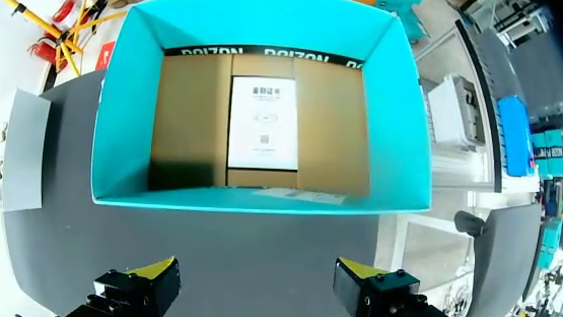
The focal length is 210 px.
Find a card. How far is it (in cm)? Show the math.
Location: (263, 124)
Edge pixels: (230, 122), (298, 125)
Apparent span = √((298 - 230)² + (125 - 122)²) = 68 px
Physical span ≈ 11.4 cm
Depth = focal length × physical span / apparent span = 210 × 11.4 / 68 = 35.2 cm
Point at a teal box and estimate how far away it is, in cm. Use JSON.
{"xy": [127, 99], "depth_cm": 24.6}
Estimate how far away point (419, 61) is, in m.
0.373
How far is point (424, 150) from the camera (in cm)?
20.4
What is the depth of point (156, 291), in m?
0.080
